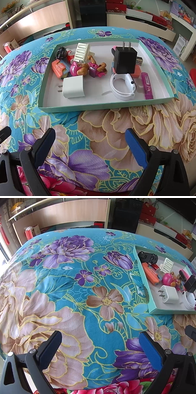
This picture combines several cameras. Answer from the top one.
In the real scene, the floral-clothed counter located at (119, 128) and the shallow tray located at (105, 106) are separated by 4.8 cm, point to point.
In the real scene, pixel (24, 137) and pixel (51, 126) are separated by 7.9 cm, point to point.
In the real scene, pixel (14, 122) and pixel (37, 143) are separated by 18.2 cm, point to point.
In the real scene, pixel (35, 140) and pixel (115, 84) are separated by 21.4 cm, point to point.
Given pixel (115, 84) and the shallow tray located at (105, 106), the farther one from the lens is pixel (115, 84).
The distance from the camera to the floral-clothed counter located at (119, 128) is 16.0 cm.
Of pixel (21, 147) and pixel (37, 143), the one in front from the camera's view is pixel (37, 143).
The camera sees pixel (35, 140) at a depth of 14.4 cm.
